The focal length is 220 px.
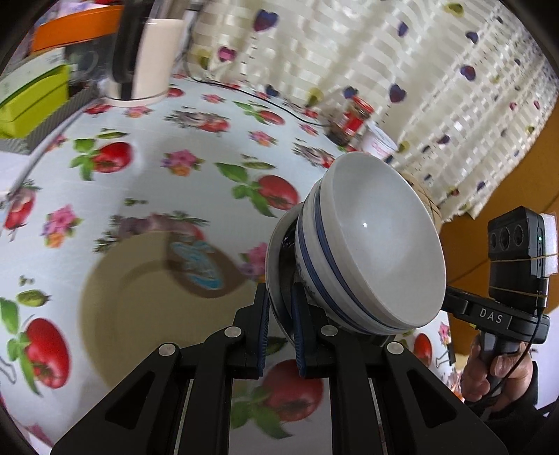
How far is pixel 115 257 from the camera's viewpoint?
0.14 meters

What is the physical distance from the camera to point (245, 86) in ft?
1.60

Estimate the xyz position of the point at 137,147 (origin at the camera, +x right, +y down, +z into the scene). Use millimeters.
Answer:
(-199, -124, 238)

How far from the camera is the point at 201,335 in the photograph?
0.15m

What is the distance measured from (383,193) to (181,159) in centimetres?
25.0

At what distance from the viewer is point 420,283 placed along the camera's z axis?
0.12 meters

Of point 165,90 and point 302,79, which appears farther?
point 302,79

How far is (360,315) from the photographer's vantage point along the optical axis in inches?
3.70

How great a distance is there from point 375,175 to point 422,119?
69.6 cm

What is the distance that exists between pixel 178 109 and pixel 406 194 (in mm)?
396

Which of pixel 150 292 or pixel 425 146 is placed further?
pixel 425 146

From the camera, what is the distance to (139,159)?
0.23 m

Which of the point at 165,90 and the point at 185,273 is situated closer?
the point at 185,273

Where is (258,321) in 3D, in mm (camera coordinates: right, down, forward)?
(-8, 37, 86)

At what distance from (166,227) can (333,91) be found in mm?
549

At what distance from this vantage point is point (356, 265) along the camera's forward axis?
0.09 m

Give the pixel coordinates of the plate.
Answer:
[274,265]

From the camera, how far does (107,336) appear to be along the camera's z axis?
0.11m
